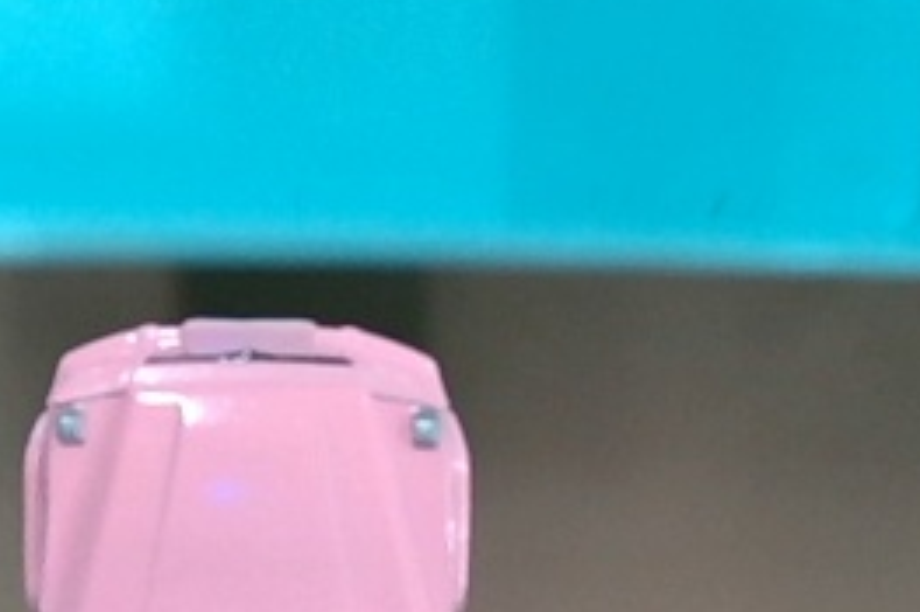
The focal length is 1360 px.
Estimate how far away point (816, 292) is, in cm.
32.2
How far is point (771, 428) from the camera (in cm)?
32.4
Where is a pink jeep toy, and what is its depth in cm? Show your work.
Position in the image: (246, 487)
Endpoints: (29, 589), (463, 581)
Apparent span = √((463 - 29)² + (589 - 581)²) = 434 px
Physical span ≈ 5.2 cm
Depth = focal length · physical span / apparent span = 1360 · 5.2 / 434 = 16.3 cm
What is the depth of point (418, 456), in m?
0.17
